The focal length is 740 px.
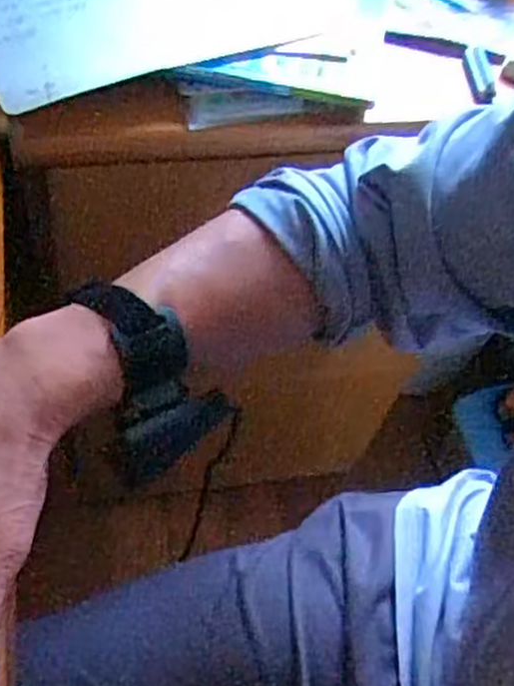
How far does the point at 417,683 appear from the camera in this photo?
486 millimetres

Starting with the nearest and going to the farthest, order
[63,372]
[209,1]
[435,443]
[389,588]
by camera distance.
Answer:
[63,372]
[389,588]
[209,1]
[435,443]

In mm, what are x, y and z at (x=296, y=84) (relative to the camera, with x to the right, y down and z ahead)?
(30, -195, 557)

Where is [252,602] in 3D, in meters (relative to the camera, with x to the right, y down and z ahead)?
(-0.004, 0.187, 0.538)

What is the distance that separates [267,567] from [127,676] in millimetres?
126

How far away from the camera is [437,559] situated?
51.7 centimetres

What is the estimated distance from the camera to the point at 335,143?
57.1 centimetres

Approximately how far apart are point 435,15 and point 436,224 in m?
0.35

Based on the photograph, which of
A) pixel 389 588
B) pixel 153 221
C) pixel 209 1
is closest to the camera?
pixel 389 588

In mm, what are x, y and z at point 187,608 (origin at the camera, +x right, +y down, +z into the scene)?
(-51, 194, 540)

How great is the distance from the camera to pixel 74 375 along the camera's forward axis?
34.7cm

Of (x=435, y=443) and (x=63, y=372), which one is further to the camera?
(x=435, y=443)

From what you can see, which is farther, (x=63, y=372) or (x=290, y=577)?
(x=290, y=577)

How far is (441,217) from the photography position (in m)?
0.38

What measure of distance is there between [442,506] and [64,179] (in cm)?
37.2

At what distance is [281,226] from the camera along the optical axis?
395mm

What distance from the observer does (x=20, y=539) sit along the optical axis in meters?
0.33

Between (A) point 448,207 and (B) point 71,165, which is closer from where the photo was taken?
(A) point 448,207

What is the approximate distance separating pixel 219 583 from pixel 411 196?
31.8cm

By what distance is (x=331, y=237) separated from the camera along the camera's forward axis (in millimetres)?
397

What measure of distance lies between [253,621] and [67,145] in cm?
36.9

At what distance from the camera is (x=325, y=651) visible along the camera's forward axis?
0.51m

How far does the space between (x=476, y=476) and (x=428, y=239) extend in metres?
0.29
